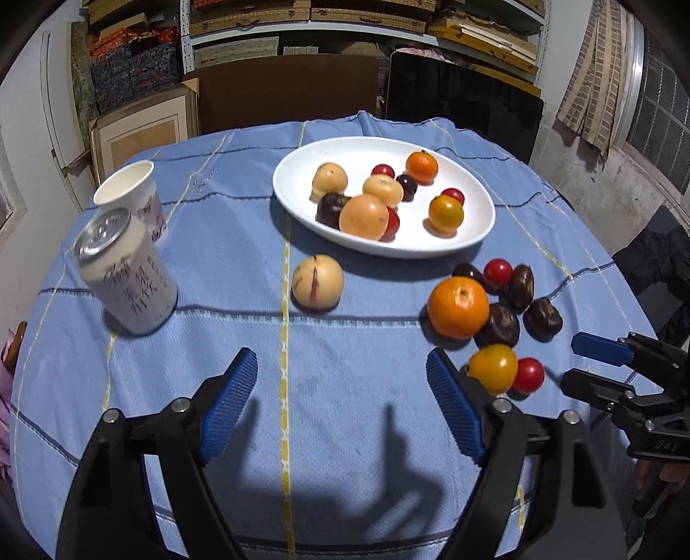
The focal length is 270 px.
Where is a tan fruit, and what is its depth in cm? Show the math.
Location: (365, 214)
Edge pixels: (343, 209), (387, 222)
Size in pixels = sqrt((387 - 343)**2 + (222 - 209)**2) = 46 px
Real size ~ 3.9 cm
Depth = focal length * real size / size in pixels = 270 * 3.9 / 46 = 22.9 cm
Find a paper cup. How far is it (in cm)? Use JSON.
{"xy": [142, 197], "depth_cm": 18.7}
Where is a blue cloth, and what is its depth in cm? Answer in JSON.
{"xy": [382, 481], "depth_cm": 12.7}
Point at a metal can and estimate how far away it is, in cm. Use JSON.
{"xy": [123, 269], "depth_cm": 12.9}
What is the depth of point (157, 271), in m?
0.164
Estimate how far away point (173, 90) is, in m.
0.758
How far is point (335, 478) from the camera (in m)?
0.127
